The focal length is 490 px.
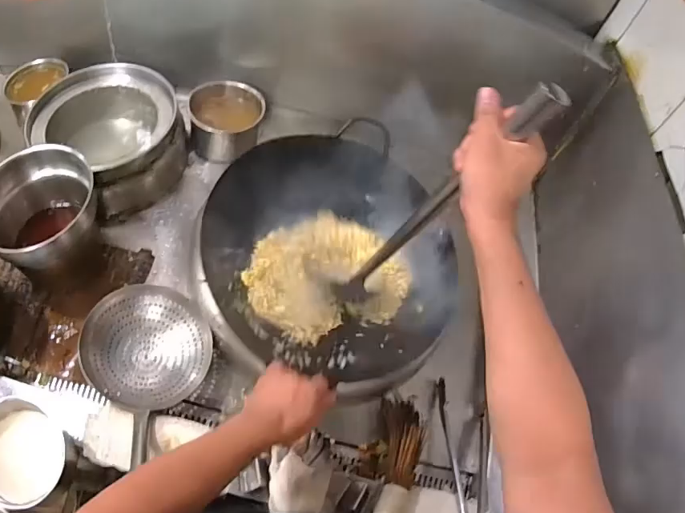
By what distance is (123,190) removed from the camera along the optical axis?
92.5 centimetres

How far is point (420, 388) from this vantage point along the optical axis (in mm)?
944

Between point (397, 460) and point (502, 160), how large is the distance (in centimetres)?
54.6

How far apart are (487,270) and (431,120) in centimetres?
50.1

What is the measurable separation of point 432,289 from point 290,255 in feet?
0.815

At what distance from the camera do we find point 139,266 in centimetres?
92.0

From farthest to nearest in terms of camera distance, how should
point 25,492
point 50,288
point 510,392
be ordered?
point 50,288 > point 25,492 > point 510,392

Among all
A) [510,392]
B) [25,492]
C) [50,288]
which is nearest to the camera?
[510,392]

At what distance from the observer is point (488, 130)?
44.5 centimetres

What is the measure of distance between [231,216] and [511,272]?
0.438 meters

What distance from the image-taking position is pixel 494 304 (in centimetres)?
43.8

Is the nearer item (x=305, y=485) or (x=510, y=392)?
(x=510, y=392)

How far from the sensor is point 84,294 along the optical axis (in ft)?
2.803

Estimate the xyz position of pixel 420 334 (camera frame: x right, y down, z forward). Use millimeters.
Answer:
(131, 127, 805)

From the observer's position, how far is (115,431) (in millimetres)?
694

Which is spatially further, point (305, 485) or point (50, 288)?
point (50, 288)

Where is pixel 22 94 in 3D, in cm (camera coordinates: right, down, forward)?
(-73.9, -43.6, 96.3)

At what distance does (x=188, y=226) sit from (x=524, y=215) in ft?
2.513

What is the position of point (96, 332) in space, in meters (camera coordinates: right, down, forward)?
(-0.421, 0.121, 0.763)

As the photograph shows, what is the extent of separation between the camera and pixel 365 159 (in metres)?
0.875

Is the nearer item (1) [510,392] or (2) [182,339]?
(1) [510,392]

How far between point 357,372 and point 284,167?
36.0 cm

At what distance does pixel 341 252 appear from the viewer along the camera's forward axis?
0.869 m
